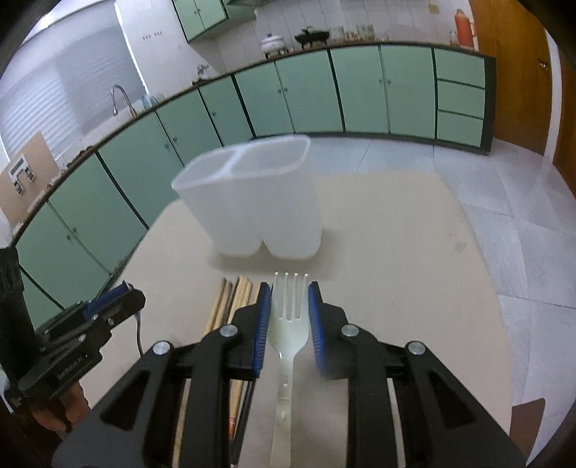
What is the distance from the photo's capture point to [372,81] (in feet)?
3.893

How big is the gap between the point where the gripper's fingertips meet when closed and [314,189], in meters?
0.109

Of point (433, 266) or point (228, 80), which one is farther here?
point (228, 80)

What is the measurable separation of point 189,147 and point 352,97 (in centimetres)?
127.4

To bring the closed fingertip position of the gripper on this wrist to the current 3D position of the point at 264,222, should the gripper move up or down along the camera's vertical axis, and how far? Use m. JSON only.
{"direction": "up", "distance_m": 0.051}

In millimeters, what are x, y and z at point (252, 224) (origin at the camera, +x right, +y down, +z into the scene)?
(-41, -12, 250)

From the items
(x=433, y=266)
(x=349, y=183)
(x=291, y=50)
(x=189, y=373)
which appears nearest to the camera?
(x=189, y=373)

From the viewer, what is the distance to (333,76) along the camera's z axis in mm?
1292

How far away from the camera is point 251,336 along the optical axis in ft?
0.262

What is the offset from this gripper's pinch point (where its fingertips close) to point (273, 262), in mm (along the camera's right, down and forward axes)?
(-20, -3, 146)

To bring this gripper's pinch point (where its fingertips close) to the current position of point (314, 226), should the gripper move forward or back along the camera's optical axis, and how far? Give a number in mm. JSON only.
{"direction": "forward", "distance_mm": 97}

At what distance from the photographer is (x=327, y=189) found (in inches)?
13.72

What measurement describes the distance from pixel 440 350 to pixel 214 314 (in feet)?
0.800

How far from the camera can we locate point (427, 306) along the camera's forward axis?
18.1cm

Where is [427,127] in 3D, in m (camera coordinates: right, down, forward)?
(1.000, -0.777, 1.225)

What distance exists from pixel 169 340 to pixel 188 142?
5.186 feet

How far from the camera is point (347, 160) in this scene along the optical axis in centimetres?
138.7

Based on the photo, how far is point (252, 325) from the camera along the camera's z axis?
0.285 feet

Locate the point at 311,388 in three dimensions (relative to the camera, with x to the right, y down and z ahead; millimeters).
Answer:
(20, 136, 161)

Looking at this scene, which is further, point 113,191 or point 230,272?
point 113,191

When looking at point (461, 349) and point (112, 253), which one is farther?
point (112, 253)

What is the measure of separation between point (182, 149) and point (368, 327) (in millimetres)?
1647

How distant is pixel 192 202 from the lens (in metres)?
0.223

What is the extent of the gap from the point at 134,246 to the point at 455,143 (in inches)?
95.01

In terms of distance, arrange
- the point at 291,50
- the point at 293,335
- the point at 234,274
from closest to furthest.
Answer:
the point at 293,335 → the point at 234,274 → the point at 291,50

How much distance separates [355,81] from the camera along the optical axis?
124.9cm

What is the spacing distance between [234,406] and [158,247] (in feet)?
1.048
